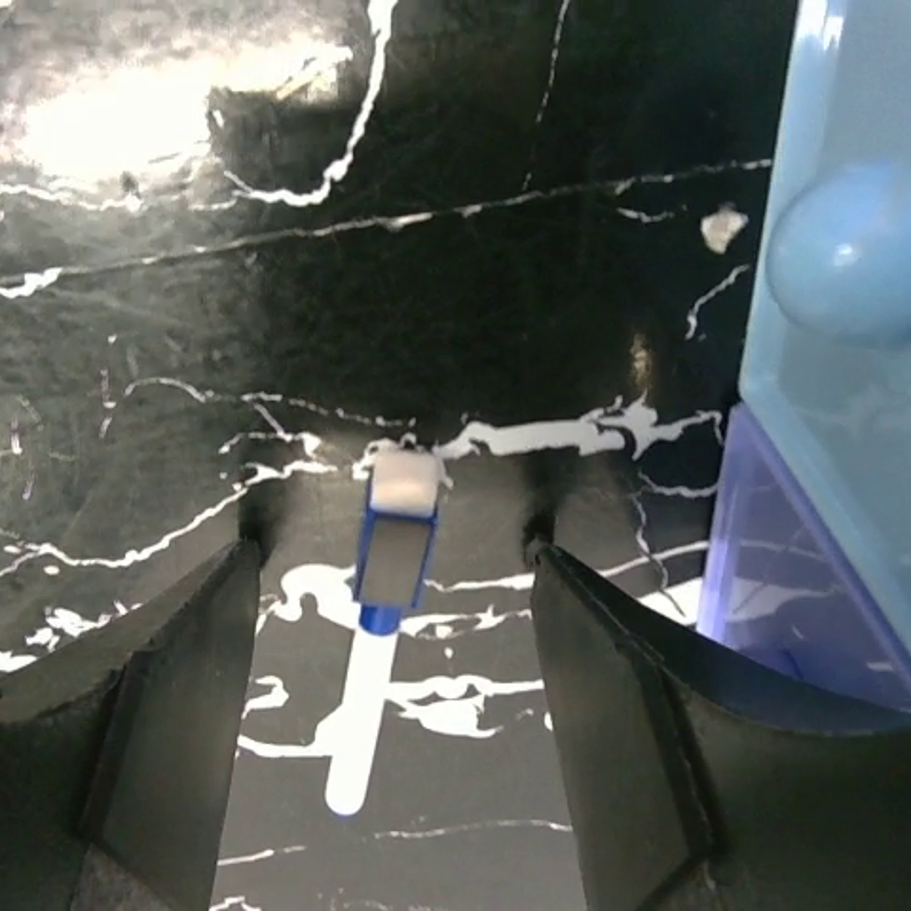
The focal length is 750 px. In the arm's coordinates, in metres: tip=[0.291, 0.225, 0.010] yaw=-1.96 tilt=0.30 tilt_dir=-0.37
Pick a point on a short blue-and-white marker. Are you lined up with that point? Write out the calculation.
Short blue-and-white marker: pixel (395, 541)
Spot straight below the gripper: (389, 560)
Error right in the image ≈ 0.000 m
Error up in the image ≈ 0.012 m
Image right, in the arm's axes = (cos(yaw), sin(yaw)) = (cos(-1.96), sin(-1.96)) = (-0.379, -0.925)
Image up, in the arm's axes = (-sin(yaw), cos(yaw)) = (0.925, -0.379)
Move = error right * image right + error up * image up = 0.000 * (-0.379, -0.925) + 0.012 * (0.925, -0.379) = (0.011, -0.005) m
Goal = tip + move = (0.291, 0.225) + (0.011, -0.005) = (0.302, 0.220) m
Length of the move = sqrt(0.011^2 + (-0.005)^2) = 0.012 m
Lined up (within 0.02 m)? 0.012 < 0.02, so yes
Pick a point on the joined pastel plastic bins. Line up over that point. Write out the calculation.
Joined pastel plastic bins: pixel (875, 475)
Spot straight below the gripper: (389, 560)
Error right in the image ≈ 0.058 m
Error up in the image ≈ 0.050 m
Image right, in the arm's axes = (cos(yaw), sin(yaw)) = (cos(-1.96), sin(-1.96)) = (-0.379, -0.925)
Image up, in the arm's axes = (-sin(yaw), cos(yaw)) = (0.925, -0.379)
Move = error right * image right + error up * image up = 0.058 * (-0.379, -0.925) + 0.050 * (0.925, -0.379) = (0.024, -0.073) m
Goal = tip + move = (0.291, 0.225) + (0.024, -0.073) = (0.315, 0.152) m
Length of the move = sqrt(0.024^2 + (-0.073)^2) = 0.077 m
Lined up already (within 0.02 m)? 0.077 >= 0.02, so no
